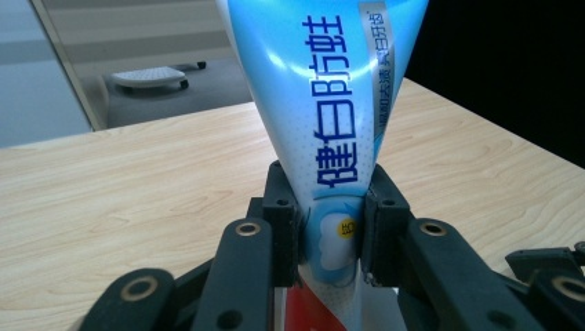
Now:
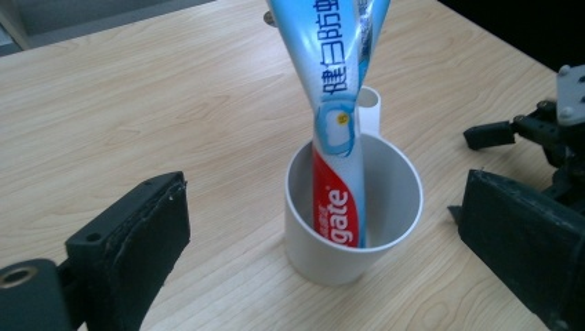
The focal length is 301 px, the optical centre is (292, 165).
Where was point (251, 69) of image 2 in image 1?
[262, 166]
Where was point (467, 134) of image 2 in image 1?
[509, 260]
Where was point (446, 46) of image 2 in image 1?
[481, 154]
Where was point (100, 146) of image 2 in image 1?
[83, 233]
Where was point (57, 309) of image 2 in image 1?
on the gripper
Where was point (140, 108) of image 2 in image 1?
[139, 196]
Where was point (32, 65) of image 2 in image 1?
[64, 149]
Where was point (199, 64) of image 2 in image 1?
[212, 157]
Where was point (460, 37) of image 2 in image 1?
[497, 147]
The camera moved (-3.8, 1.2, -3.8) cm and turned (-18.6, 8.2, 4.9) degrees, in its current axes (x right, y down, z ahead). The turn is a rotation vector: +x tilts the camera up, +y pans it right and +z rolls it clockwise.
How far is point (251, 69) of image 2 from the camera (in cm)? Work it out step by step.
Same point in image 1: (262, 166)
Lens distortion: small
Without the rotation = (262, 166) rotated by (18.6, -8.2, -4.9) degrees = (210, 68)
Shift in x = 210 - 251 = -41 px
Pixels from centre = 210 - 292 = -82 px
Depth = (focal length * move right - pixels from centre * move ahead) / shift = (301 * (-3.8) - (-82) * (-3.8)) / (-41) = (-1143.8 - 311.6) / (-41) = -1455.4 / (-41) = 35.5 cm
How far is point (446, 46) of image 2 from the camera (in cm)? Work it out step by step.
Same point in image 1: (481, 154)
Lens distortion: small
Without the rotation = (481, 154) rotated by (18.6, -8.2, -4.9) degrees = (431, 41)
Shift in x = 431 - 446 = -15 px
Pixels from centre = 431 - 292 = 139 px
Depth = (focal length * move right - pixels from centre * move ahead) / shift = (301 * (-3.8) - 139 * (-3.8)) / (-15) = (-1143.8 - (-528.2)) / (-15) = -615.6 / (-15) = 41.0 cm
